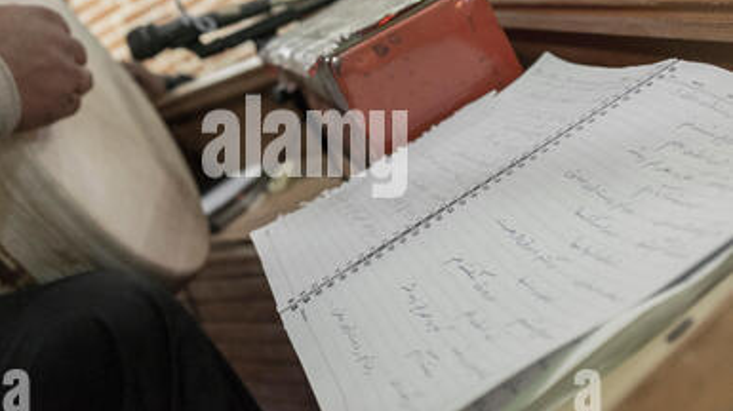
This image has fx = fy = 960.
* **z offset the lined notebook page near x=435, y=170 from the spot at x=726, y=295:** 15.6 centimetres
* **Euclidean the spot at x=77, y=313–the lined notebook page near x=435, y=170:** 24.1 centimetres
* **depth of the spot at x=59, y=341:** 58.4 centimetres
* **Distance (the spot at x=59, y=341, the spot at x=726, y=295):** 38.4 centimetres
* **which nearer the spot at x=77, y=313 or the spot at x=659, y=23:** the spot at x=659, y=23
